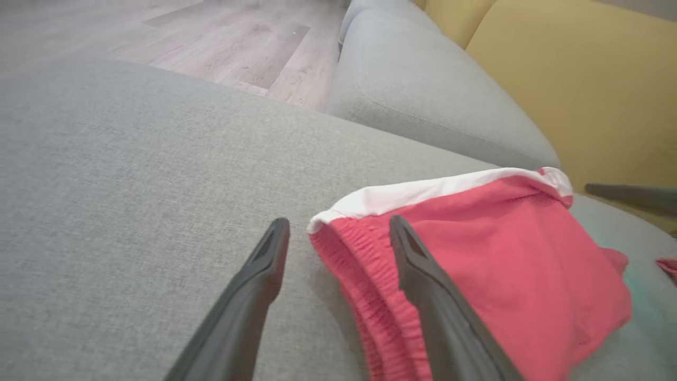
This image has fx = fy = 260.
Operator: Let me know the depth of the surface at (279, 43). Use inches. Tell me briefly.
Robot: The surface at (279, 43) has a depth from the camera of 61.3 inches.
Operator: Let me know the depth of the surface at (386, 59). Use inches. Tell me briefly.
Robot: The surface at (386, 59) has a depth from the camera of 26.2 inches.
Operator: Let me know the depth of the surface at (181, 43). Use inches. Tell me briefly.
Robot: The surface at (181, 43) has a depth from the camera of 47.0 inches.
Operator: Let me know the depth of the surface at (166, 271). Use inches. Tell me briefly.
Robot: The surface at (166, 271) has a depth from the camera of 5.8 inches.
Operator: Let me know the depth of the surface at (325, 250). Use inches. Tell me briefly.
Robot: The surface at (325, 250) has a depth from the camera of 6.0 inches.
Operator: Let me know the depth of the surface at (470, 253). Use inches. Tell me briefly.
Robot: The surface at (470, 253) has a depth from the camera of 7.7 inches.
